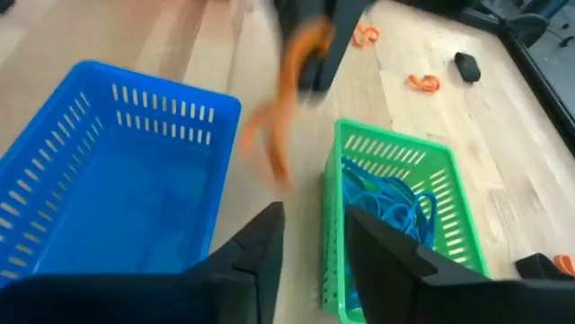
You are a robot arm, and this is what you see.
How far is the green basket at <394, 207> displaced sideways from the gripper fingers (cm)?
Around 7.2 cm right.
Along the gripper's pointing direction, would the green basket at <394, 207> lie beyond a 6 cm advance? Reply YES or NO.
YES
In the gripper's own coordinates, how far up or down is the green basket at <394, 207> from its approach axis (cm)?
It's 5.7 cm down.
